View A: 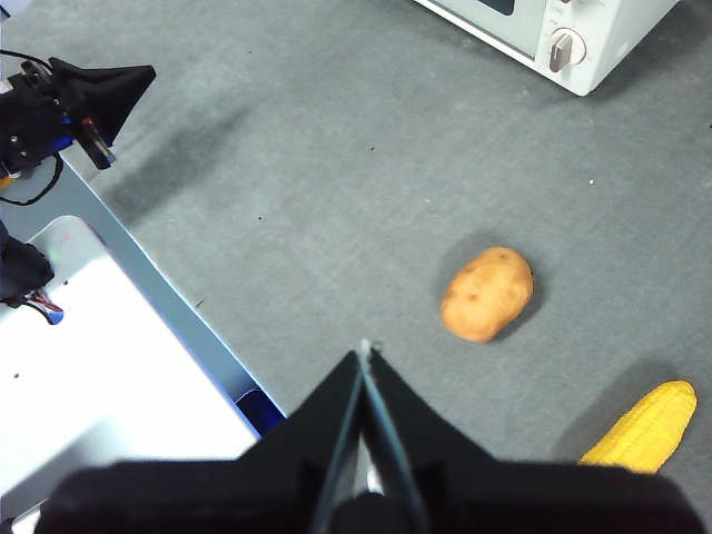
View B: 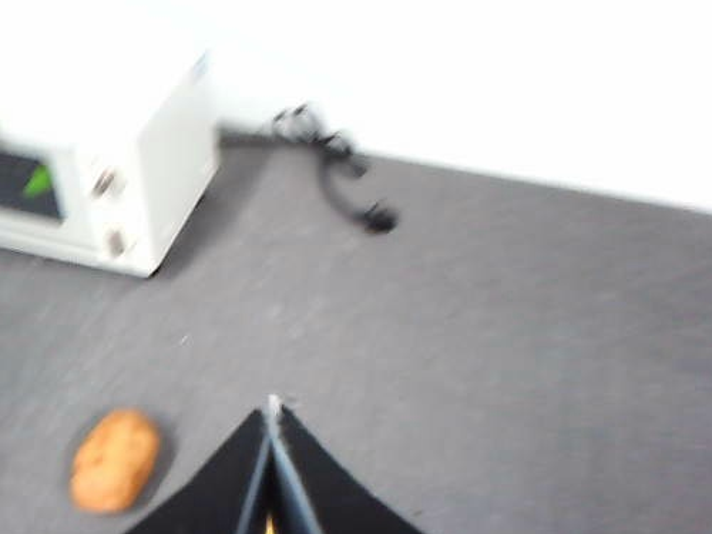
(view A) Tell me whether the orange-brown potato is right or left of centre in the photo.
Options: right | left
right
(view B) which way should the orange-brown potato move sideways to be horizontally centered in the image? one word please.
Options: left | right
right
